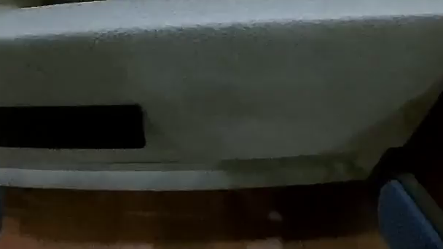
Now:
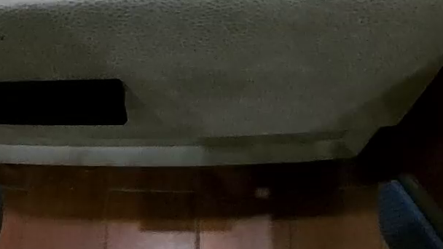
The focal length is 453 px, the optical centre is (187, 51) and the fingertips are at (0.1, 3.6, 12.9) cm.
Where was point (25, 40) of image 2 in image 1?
[47, 67]
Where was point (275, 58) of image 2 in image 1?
[286, 84]
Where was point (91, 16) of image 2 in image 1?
[112, 46]
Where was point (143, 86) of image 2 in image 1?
[160, 111]
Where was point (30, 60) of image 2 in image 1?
[51, 86]
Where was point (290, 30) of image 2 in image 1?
[299, 58]
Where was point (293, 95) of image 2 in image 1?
[304, 119]
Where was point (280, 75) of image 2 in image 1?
[291, 101]
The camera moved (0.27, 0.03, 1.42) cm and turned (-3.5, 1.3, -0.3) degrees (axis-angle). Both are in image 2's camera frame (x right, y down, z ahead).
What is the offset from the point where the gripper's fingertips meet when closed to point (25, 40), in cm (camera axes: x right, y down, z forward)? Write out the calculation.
Match in image 1: (47, 67)
Lens distortion: too large to triangulate
Depth ≈ 20.2 cm
Right of the camera ≈ -7.6 cm
Down from the camera ≈ -0.5 cm
Offset = (right, down, depth) - fingertips = (-7.6, -0.5, 20.2) - (0.1, 3.6, 12.9) = (-7.7, -4.1, 7.3) cm
Between the fingers? no
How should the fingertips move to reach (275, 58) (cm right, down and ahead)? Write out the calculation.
Match in image 1: (286, 84)
Lens distortion: small
Corrected for the turn = (286, 84) rotated by (3.5, -1.3, 0.3) degrees = (275, 57)
Parallax in y = 57 - 58 = -1 px, too small to triangulate
Depth ≈ 21.7 cm
Right of the camera = (x - centre x) * depth / focal length = (275 - 187) * 21.7 / 453 = 4.2 cm
Down from the camera = (y - centre y) * depth / focal length = (58 - 51) * 21.7 / 453 = 0.3 cm
Offset = (right, down, depth) - fingertips = (4.2, 0.3, 21.7) - (0.1, 3.6, 12.9) = (4.1, -3.3, 8.8) cm
Between the fingers? no
